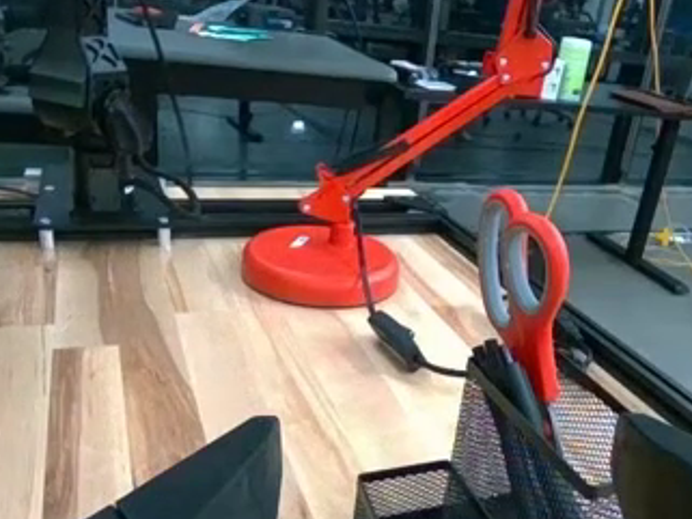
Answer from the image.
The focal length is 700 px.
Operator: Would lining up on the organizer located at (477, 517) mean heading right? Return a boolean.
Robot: true
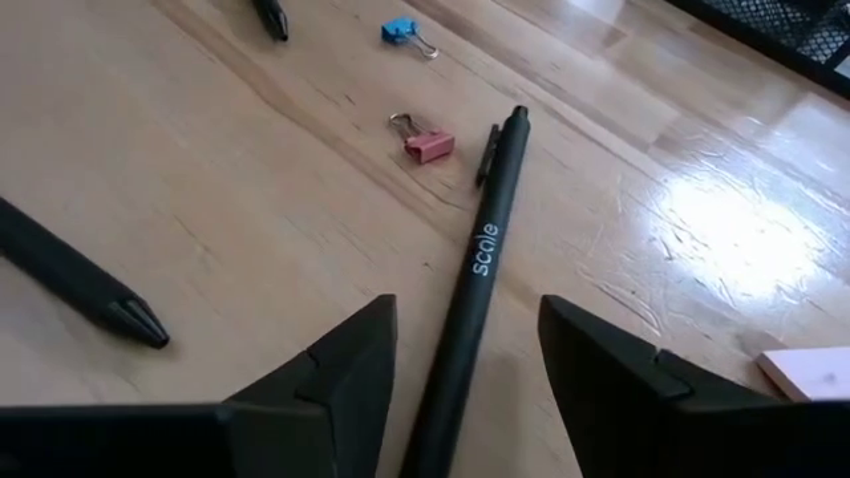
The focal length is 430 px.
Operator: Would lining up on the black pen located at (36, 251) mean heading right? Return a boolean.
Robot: false
